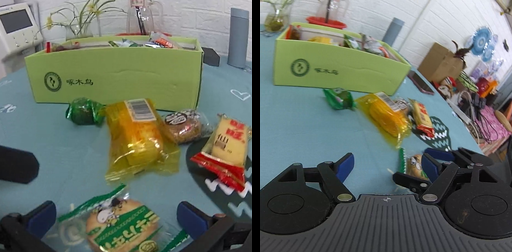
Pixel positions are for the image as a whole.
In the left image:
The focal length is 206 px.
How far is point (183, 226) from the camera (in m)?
0.12
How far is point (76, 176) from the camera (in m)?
0.20
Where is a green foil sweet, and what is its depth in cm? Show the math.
Pixel: (83, 113)
Opposite edges: (82, 125), (89, 99)
Apparent size = √((89 − 82)² + (125 − 99)²) = 27 px
Physical size ≈ 3.5 cm
Depth = focal length × physical size ÷ apparent size = 206 × 3.5 ÷ 27 = 26.7 cm
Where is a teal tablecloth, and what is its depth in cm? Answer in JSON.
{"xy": [63, 147], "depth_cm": 23.5}
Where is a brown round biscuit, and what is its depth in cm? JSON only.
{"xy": [183, 125], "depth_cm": 20.9}
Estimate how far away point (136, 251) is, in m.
0.11
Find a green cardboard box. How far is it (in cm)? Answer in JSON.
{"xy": [114, 81], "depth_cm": 27.8}
